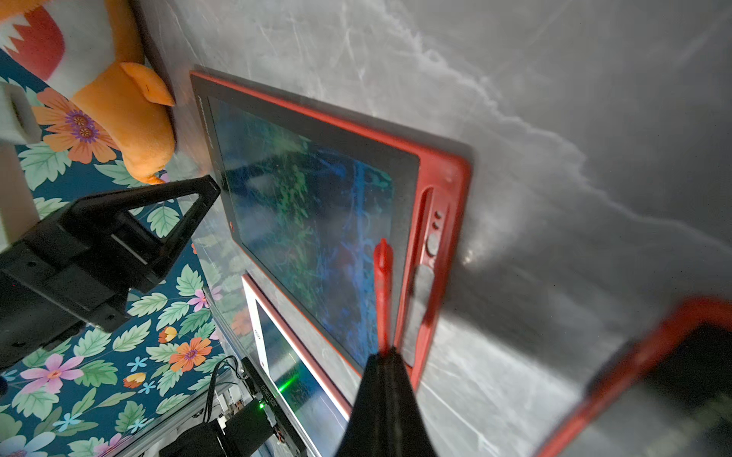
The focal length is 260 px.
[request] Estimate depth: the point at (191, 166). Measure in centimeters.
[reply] 26.5 centimeters or so.
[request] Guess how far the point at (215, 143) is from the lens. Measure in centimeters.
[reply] Depth: 19.1 centimeters.
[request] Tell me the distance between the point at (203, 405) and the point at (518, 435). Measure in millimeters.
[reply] Straight line: 854 millimeters.
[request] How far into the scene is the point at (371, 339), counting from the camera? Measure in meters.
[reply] It's roughly 0.136 meters from the lens.
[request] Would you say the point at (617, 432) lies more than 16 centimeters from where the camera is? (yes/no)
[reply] No.
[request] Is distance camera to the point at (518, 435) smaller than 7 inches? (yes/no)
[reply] Yes.
